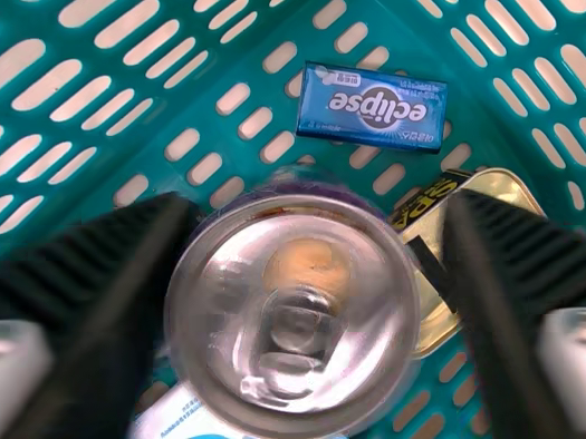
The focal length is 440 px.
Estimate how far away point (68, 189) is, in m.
0.21
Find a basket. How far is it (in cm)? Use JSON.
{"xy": [156, 27], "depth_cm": 15.9}
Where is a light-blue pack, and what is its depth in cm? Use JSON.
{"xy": [367, 107], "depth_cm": 22.2}
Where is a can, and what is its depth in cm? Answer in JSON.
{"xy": [294, 294], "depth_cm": 9.2}
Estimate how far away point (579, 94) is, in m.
0.18
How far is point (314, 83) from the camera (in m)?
0.22
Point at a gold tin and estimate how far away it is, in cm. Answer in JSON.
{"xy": [420, 216], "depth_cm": 20.5}
